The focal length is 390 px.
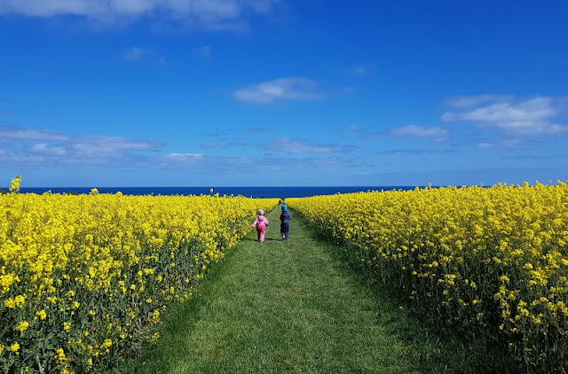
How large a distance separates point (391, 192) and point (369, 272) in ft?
32.9

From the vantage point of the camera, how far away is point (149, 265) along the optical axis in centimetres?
808

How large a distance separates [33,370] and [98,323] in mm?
1025

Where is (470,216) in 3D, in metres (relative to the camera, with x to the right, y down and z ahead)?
(4.66, 0.74, 9.75)

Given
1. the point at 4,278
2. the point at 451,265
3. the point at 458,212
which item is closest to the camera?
the point at 4,278

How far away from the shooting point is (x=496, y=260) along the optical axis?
21.3 feet

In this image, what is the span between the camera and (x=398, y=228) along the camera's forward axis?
1129 cm

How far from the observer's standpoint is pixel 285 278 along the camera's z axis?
11.9m

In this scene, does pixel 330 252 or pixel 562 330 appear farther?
pixel 330 252

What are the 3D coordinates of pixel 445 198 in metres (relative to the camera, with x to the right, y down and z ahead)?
(5.47, 0.41, 13.29)

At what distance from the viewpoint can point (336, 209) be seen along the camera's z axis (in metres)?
21.2

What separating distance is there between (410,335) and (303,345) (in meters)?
1.97

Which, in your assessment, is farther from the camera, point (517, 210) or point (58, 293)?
point (517, 210)

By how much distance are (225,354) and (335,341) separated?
6.49 ft

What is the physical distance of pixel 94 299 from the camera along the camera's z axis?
18.3ft

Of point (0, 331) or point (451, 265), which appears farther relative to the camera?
point (451, 265)

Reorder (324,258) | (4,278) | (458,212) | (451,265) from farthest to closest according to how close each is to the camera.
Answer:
(324,258) → (458,212) → (451,265) → (4,278)

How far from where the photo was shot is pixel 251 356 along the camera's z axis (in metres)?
6.50

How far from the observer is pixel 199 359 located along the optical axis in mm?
6324

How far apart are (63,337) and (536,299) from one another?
21.2 ft

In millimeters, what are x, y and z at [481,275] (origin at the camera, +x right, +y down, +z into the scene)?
(3965, 1773, 7855)

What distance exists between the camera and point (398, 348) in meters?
6.65

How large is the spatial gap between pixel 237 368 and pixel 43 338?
284cm
